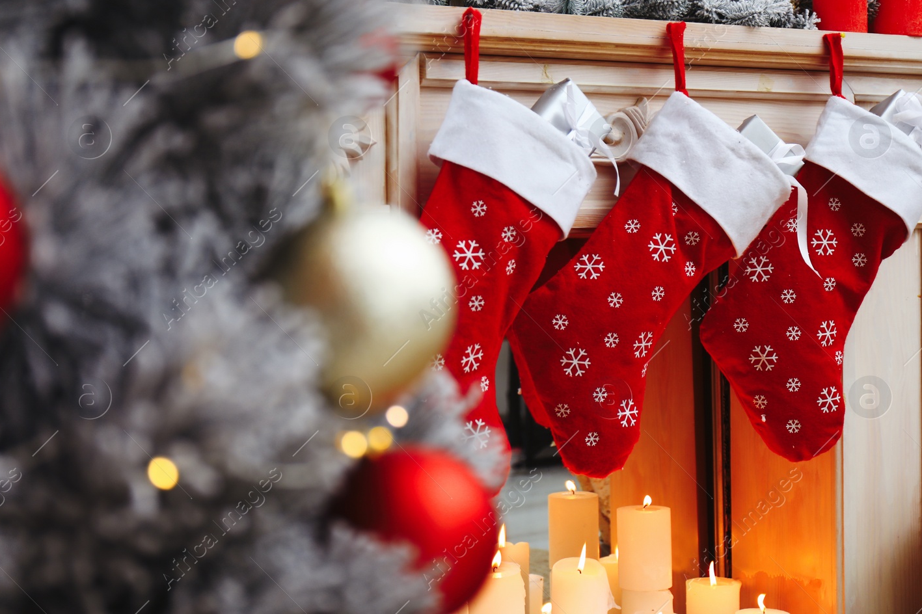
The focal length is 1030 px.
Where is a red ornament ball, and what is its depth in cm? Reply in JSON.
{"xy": [426, 516], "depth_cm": 51.8}
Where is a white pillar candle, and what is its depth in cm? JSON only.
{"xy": [645, 547], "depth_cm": 105.9}
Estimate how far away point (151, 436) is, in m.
0.444
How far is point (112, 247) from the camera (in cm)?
44.9
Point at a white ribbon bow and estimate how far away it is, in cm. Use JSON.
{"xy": [790, 168], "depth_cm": 94.2}
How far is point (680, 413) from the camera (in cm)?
115.6
